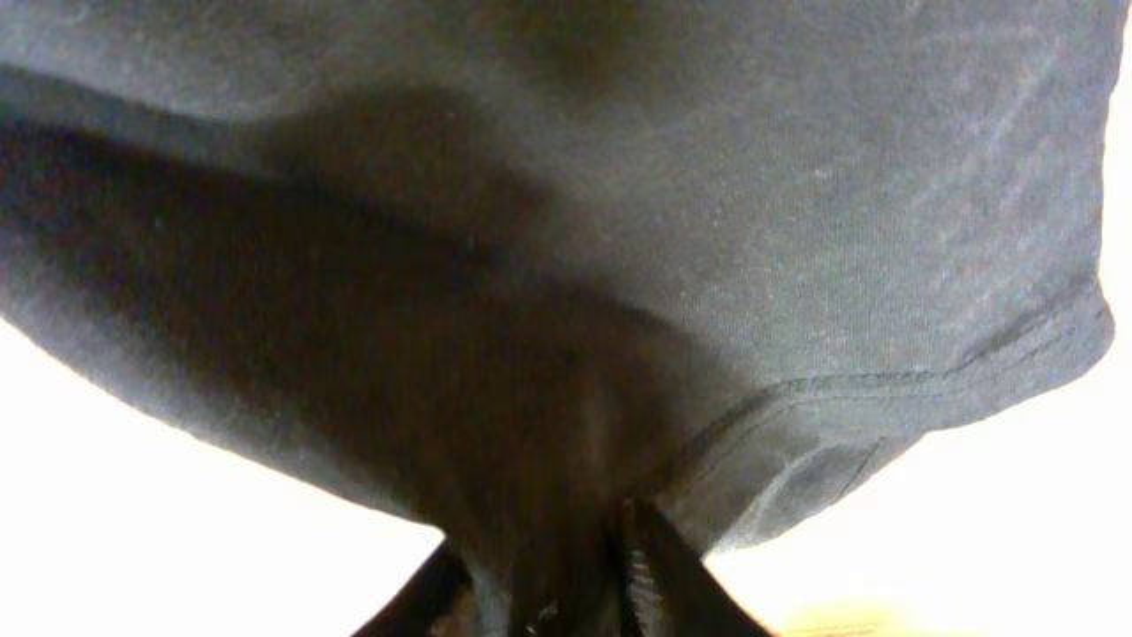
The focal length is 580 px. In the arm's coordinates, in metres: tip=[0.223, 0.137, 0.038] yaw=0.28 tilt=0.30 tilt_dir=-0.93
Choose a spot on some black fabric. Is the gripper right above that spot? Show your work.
Black fabric: at (536, 262)
Spot straight below the gripper: (540, 350)
Error right in the picture: about 0.000 m
Error up in the picture: about 0.019 m
Picture right, in the arm's axes = (cos(yaw), sin(yaw)) = (cos(0.28), sin(0.28)) = (0.961, 0.276)
Picture up, in the arm's axes = (-sin(yaw), cos(yaw)) = (-0.276, 0.961)
Move = error right * picture right + error up * picture up = 0.000 * (0.961, 0.276) + 0.019 * (-0.276, 0.961) = (-0.005, 0.018) m
New position = tip + move = (0.223, 0.137) + (-0.005, 0.018) = (0.218, 0.155) m
Length of the move = sqrt((-0.005)^2 + 0.018^2) = 0.019 m
Lined up (within 0.02 m)? 0.019 < 0.02, so yes
